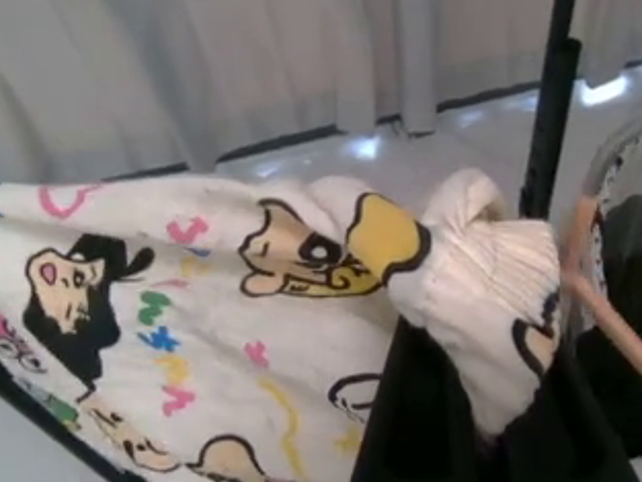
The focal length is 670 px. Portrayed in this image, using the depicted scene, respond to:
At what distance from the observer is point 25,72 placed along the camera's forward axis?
1.461m

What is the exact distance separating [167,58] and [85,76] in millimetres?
176

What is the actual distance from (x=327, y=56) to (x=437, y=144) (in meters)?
0.341

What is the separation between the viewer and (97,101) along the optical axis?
1.543m

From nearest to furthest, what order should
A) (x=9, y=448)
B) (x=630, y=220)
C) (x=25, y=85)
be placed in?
(x=630, y=220)
(x=9, y=448)
(x=25, y=85)

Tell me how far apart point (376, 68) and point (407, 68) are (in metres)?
0.079

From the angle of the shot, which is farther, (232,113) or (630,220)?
(232,113)

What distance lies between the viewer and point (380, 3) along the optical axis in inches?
56.97

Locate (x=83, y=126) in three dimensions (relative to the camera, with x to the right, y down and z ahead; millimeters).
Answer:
(-522, -253, 1587)

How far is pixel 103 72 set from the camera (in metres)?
1.493

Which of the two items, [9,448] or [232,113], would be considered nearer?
[9,448]

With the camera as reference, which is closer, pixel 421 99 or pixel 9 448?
pixel 9 448

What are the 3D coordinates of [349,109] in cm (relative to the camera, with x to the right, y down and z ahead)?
(7.6, -31.4, 163.6)

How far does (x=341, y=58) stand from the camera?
154.8 cm

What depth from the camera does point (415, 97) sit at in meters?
1.593

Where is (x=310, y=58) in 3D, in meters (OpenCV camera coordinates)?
(-0.016, -0.415, 1.570)

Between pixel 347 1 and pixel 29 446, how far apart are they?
1081 millimetres

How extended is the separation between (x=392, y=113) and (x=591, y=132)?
0.501m

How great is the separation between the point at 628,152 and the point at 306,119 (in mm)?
893

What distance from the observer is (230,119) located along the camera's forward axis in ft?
5.385

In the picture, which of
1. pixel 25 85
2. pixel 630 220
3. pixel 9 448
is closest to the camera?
pixel 630 220

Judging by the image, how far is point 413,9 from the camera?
4.660 ft

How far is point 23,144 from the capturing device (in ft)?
5.118
